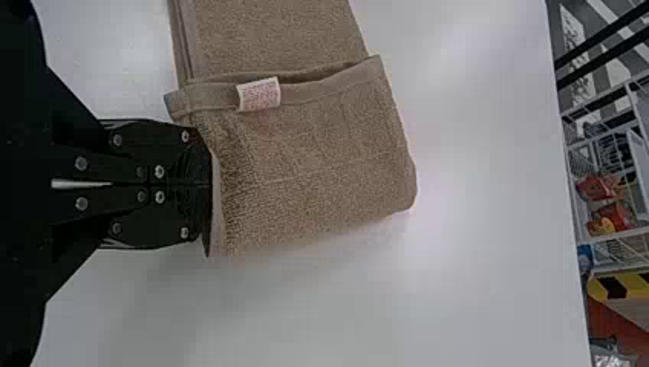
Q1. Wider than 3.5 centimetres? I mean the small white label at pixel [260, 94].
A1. no

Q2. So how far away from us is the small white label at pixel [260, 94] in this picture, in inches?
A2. around 9.4 inches

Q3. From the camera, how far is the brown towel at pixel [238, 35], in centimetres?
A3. around 27.2 centimetres

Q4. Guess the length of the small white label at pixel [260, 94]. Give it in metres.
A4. around 0.029 metres

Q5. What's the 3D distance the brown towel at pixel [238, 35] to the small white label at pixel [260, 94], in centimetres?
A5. around 7.1 centimetres

